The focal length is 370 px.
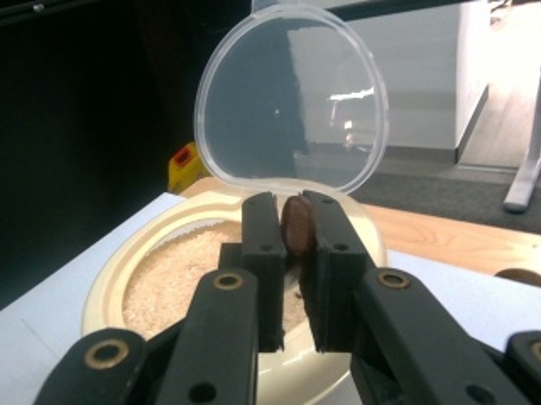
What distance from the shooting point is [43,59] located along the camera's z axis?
1.08 m

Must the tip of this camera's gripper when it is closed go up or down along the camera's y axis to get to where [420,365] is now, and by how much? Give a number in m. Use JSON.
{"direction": "down", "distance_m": 0.016}

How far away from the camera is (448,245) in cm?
44.2

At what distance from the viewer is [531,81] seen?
2367 millimetres

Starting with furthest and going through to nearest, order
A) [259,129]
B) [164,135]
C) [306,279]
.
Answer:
[164,135] > [259,129] > [306,279]

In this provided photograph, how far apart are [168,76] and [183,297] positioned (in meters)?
1.40

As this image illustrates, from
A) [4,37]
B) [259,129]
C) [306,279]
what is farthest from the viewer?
[4,37]

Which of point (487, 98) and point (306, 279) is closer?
point (306, 279)

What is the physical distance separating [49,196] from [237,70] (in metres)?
1.15

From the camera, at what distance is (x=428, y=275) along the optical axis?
38.9cm

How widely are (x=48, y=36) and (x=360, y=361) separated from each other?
4.362 feet

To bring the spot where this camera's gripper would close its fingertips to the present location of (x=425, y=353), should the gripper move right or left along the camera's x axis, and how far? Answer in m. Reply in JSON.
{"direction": "right", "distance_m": 0.018}

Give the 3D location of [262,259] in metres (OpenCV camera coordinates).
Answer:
(-0.002, 0.012, 0.078)

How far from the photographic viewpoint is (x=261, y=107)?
279 millimetres

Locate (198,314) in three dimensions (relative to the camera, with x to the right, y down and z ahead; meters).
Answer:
(-0.012, 0.019, 0.061)

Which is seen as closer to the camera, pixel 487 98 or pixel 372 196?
pixel 372 196

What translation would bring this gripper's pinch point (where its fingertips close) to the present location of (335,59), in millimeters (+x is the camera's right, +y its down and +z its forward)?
(37, -98, 123)

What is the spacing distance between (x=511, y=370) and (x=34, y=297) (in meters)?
0.59

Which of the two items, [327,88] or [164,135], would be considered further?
[164,135]

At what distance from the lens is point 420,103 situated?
1.76 meters

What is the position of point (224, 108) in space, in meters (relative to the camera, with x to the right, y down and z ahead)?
(-0.038, -0.077, 0.300)

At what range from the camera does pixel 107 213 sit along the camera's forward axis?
1362 mm

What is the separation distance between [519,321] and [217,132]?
30.6cm

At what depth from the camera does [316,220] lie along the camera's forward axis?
0.297ft

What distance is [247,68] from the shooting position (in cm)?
27.9

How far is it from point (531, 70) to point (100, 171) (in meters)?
2.73

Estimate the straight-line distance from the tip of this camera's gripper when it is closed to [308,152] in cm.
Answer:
15.6
